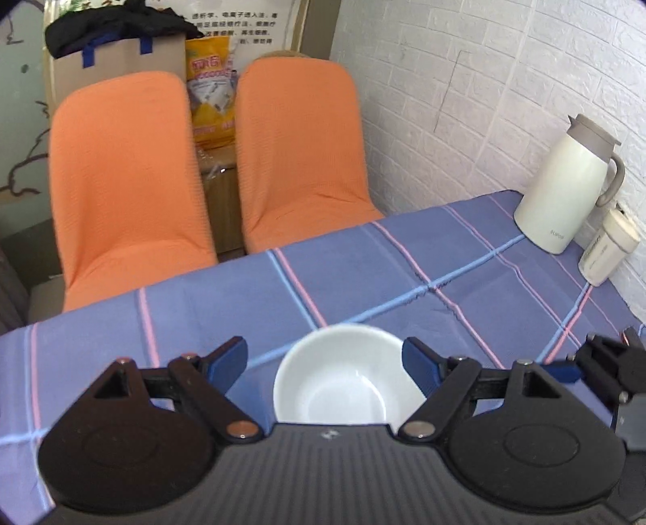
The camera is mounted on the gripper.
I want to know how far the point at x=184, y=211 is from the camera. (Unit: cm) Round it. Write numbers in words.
fifty-nine centimetres
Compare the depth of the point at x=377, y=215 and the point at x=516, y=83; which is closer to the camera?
the point at x=516, y=83
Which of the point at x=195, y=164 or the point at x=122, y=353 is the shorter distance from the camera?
the point at x=122, y=353
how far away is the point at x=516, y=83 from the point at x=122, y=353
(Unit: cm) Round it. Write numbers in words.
eighty-three centimetres
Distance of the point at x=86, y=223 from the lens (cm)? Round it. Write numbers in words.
forty-nine centimetres
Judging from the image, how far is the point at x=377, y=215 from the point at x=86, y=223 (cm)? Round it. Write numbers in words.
seventy-eight centimetres
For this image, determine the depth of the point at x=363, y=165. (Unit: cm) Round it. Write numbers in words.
eighty-six centimetres
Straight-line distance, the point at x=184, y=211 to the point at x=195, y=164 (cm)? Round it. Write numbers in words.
ten centimetres
